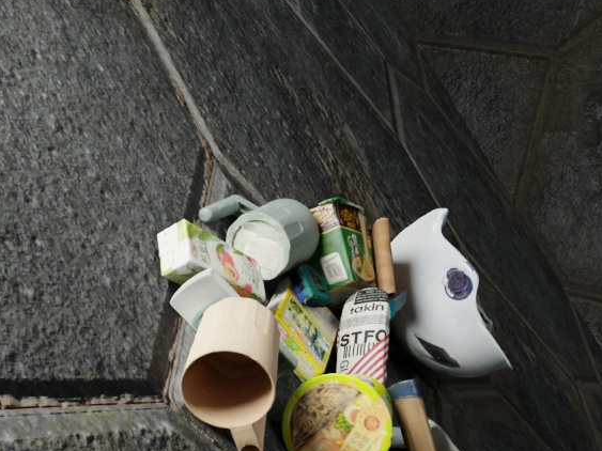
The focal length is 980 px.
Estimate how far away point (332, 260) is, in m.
1.19
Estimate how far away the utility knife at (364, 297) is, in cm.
127.7
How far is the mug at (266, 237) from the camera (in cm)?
114.5
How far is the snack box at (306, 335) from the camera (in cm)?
114.4
